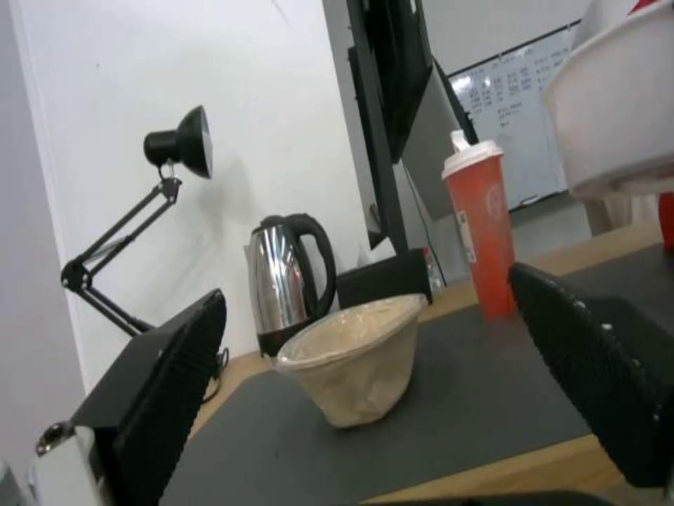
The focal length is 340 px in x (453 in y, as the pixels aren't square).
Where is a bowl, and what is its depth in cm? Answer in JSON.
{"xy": [352, 359], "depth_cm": 28.4}
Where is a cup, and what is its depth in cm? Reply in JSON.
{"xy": [474, 173], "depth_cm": 47.4}
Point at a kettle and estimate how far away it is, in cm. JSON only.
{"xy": [286, 303], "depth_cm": 76.4}
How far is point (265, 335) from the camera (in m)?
0.765
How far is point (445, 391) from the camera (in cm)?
33.9
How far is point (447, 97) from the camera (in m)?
1.664
